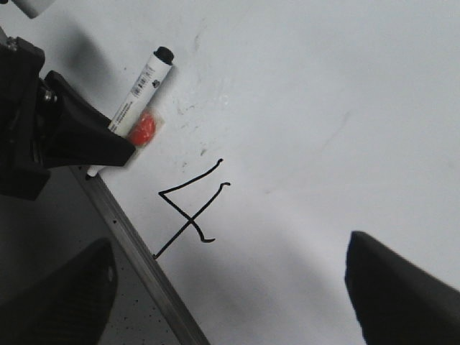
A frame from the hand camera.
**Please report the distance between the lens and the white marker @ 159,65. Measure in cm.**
25.6

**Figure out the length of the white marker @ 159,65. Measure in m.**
0.075

